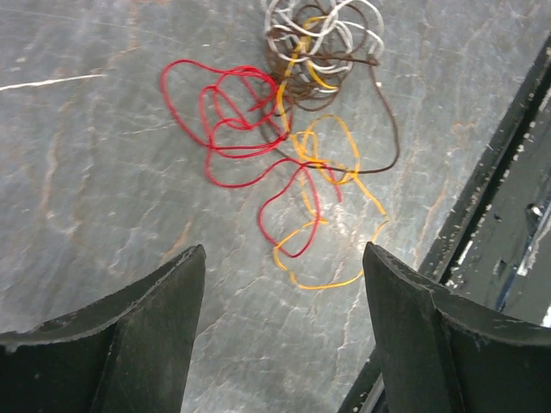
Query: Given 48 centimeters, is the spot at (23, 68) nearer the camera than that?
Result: yes
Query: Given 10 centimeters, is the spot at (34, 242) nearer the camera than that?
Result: no
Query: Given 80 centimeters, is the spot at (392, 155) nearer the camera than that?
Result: yes
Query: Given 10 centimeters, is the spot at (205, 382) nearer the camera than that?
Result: no
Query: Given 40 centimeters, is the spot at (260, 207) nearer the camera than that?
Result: yes
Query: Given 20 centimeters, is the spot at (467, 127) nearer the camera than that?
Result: no
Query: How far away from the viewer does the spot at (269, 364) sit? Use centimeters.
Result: 28.0
